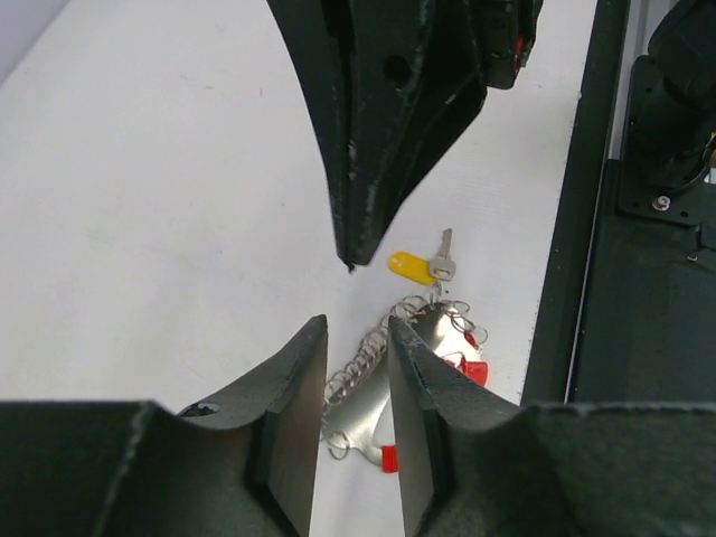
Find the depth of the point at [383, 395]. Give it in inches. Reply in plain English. About 14.4 in.
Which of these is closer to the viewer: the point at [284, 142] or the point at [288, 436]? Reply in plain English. the point at [288, 436]
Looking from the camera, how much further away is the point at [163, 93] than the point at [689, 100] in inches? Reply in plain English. Close to 6.9 in.
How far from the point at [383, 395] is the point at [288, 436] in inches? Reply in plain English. I get 12.0 in.
